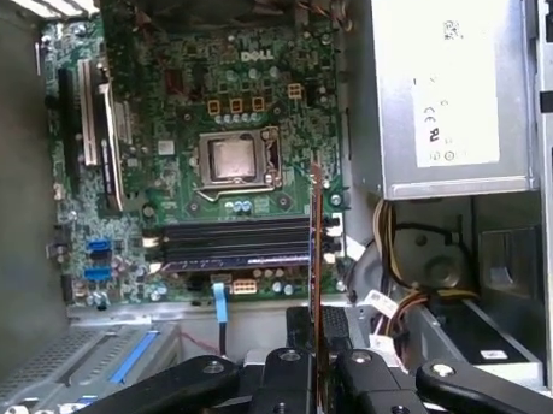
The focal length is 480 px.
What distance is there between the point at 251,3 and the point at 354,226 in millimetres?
203

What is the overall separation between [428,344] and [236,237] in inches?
6.54

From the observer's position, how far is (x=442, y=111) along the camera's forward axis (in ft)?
0.80

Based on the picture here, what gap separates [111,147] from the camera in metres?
0.33

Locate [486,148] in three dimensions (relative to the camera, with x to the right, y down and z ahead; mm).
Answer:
(109, -30, 245)

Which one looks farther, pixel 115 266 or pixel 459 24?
pixel 115 266

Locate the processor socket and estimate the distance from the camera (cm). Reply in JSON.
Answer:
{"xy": [233, 158], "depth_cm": 38.9}

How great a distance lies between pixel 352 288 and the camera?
1.338 feet

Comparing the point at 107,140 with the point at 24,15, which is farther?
the point at 24,15

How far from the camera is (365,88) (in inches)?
11.47

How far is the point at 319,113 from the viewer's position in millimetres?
386

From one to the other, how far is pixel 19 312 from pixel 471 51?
1.142 ft

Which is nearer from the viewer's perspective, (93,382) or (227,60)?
(93,382)

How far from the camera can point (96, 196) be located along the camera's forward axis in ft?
1.32

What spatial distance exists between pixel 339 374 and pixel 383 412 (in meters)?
0.03

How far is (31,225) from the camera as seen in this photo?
1.218ft

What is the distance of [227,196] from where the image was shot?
1.304ft

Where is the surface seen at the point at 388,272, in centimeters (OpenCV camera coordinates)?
(9.2, 5.4, 39.6)
